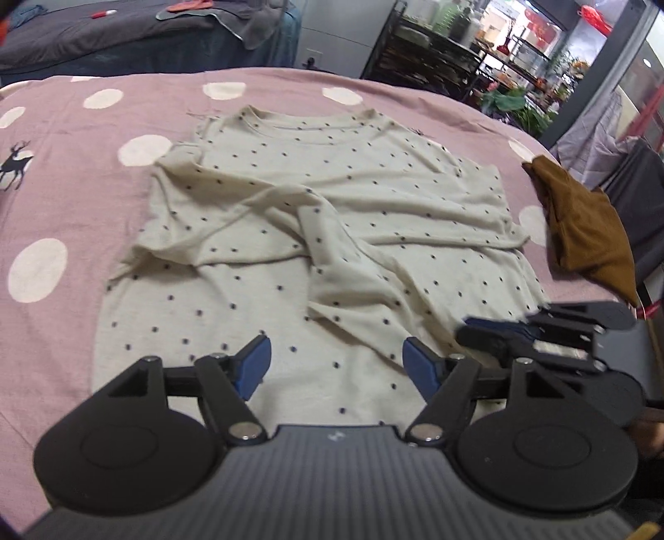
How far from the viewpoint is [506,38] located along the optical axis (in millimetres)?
2811

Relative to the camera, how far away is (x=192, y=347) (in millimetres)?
185

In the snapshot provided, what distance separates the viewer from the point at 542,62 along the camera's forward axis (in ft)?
9.298

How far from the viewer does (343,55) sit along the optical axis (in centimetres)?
124.7

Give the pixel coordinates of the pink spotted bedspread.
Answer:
(62, 199)

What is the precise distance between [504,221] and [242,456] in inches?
15.04

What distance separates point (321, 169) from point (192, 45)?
2.308 ft

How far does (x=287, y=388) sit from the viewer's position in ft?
0.616

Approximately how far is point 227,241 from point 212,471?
0.212m

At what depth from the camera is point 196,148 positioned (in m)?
0.287

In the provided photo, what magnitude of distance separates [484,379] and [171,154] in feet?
1.033

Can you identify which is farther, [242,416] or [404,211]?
[404,211]

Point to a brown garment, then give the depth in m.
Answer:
(589, 224), 0.326 m

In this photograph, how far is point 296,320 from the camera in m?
0.221

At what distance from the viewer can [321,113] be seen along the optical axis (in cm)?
41.2

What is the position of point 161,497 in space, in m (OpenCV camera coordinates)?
(-0.030, 0.040, 0.036)

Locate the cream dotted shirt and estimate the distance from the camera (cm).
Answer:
[332, 216], 24.3 cm

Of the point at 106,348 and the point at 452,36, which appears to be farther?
the point at 452,36

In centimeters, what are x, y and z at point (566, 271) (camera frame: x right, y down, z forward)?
(30.7, 0.7, 32.4)
